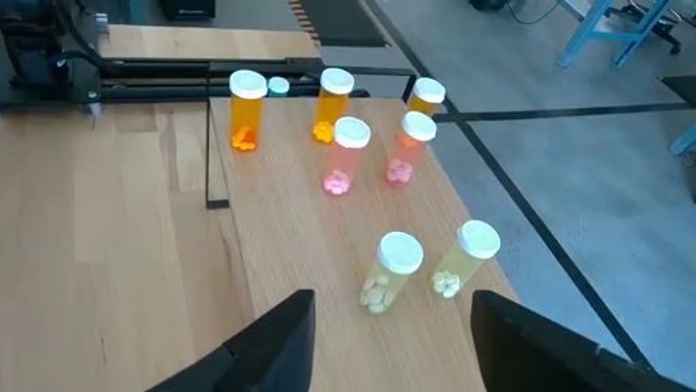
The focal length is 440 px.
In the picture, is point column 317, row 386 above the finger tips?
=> no
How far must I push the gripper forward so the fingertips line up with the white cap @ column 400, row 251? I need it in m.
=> 0.143 m
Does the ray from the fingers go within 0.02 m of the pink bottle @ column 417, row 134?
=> no
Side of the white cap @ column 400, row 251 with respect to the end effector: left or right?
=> right
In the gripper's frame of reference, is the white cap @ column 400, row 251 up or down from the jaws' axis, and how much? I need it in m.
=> 0.041 m down
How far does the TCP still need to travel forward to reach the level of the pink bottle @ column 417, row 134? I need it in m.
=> 0.252 m
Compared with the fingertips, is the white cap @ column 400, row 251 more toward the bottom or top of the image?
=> top
